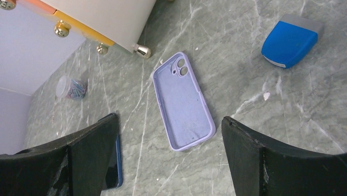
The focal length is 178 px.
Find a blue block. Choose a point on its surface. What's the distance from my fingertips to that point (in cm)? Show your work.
Where the fingertips would meet: pixel (170, 119), depth: about 14.9 cm
Blue block: pixel (290, 43), depth: about 19.1 cm
Ahead = object depth - fingertip depth = 19.1 - 14.9 = 4.2 cm
Right of the fingertips: about 12.9 cm
Down from the fingertips: about -7.8 cm
Total distance = sqrt(ahead^2 + right^2 + down^2) = sqrt(4.2^2 + 12.9^2 + (-7.8)^2) = 15.6 cm
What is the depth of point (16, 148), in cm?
72.0
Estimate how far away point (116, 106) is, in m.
0.390
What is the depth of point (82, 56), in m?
0.561
